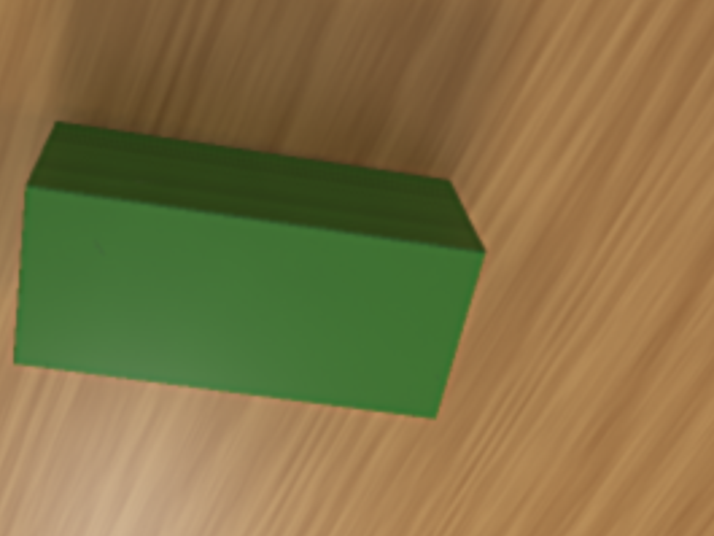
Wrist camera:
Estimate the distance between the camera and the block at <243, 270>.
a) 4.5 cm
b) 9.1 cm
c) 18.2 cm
c
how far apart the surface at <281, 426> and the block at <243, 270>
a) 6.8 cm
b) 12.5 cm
a
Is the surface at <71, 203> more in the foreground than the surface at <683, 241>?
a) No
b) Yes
b
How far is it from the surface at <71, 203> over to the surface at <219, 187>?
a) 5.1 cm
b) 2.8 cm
b
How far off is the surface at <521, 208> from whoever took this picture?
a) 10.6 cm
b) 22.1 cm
b
